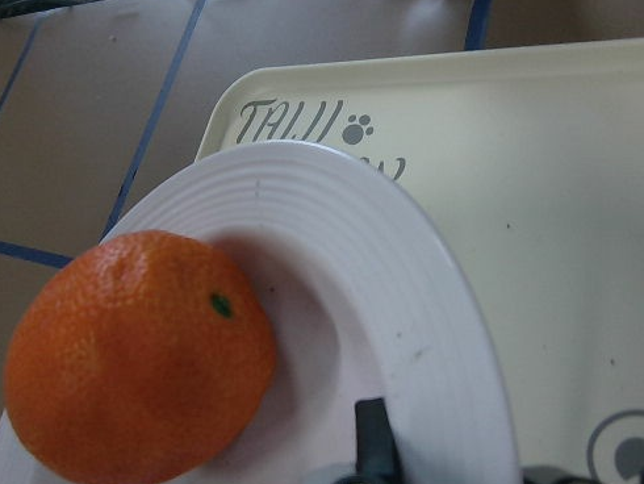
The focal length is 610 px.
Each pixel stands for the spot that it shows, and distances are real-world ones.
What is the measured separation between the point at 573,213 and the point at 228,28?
11.58 inches

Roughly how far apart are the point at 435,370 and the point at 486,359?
1.2 centimetres

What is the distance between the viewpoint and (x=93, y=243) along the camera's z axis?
44.1cm

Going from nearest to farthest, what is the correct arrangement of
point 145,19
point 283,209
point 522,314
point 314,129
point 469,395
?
point 469,395, point 283,209, point 522,314, point 314,129, point 145,19

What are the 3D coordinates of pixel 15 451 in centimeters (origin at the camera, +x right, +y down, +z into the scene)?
(-11.0, 7.5, 22.7)

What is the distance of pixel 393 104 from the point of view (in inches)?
12.99

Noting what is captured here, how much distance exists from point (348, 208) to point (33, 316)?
0.10m

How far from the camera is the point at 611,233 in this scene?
24.5 centimetres

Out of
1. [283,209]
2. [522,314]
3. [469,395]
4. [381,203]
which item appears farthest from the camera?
[522,314]

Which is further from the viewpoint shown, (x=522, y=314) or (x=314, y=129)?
(x=314, y=129)

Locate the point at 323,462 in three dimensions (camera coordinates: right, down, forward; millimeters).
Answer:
(1, 63, 176)

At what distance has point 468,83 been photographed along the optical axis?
0.31m

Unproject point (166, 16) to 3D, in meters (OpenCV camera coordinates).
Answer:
(-0.126, -0.183, 0.493)

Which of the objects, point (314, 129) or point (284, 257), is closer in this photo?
point (284, 257)

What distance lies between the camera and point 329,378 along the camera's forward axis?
0.18 m

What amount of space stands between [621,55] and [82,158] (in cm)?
39.5

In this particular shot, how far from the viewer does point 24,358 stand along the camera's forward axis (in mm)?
183

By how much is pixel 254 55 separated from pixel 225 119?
52mm

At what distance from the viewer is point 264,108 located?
38.6 centimetres

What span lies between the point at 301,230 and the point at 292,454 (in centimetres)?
6.9

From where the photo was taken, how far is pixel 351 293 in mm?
151

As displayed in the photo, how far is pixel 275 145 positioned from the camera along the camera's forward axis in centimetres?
17.9

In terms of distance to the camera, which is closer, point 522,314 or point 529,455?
point 529,455
